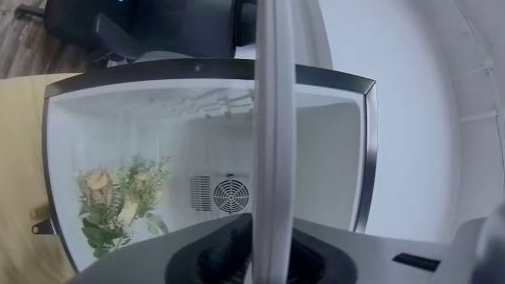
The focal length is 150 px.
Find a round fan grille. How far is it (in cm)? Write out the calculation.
Location: (230, 196)
Opposite edges: (219, 184), (243, 207)
Size in the image = sqrt((243 - 219)^2 + (207 - 184)^2) = 33 px
True size: about 7.7 cm
Depth = focal length * true size / size in the image = 150 * 7.7 / 33 = 35.0 cm
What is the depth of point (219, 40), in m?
0.634
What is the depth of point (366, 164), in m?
0.146
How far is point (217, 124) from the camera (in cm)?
32.4
